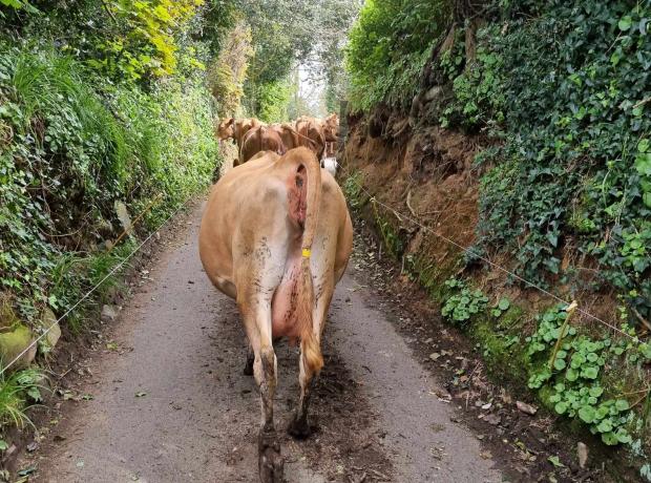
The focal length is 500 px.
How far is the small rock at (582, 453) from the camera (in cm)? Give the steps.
Endpoints: (582, 442), (582, 468)
Physical size ~ 15.6 cm
Apparent size = 468 - 442 = 26 px
Depth = focal length * physical size / apparent size = 500 * 15.6 / 26 = 300.0 cm
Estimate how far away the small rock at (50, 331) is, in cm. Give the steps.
Endpoints: (48, 308), (50, 349)
Physical size ~ 31.2 cm
Apparent size = sqrt((50 - 48)**2 + (349 - 308)**2) = 41 px
Depth = focal length * physical size / apparent size = 500 * 31.2 / 41 = 380.5 cm
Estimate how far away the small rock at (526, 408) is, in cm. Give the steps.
Endpoints: (515, 403), (536, 413)
Physical size ~ 16.5 cm
Apparent size = sqrt((536 - 515)**2 + (413 - 403)**2) = 23 px
Depth = focal length * physical size / apparent size = 500 * 16.5 / 23 = 358.7 cm
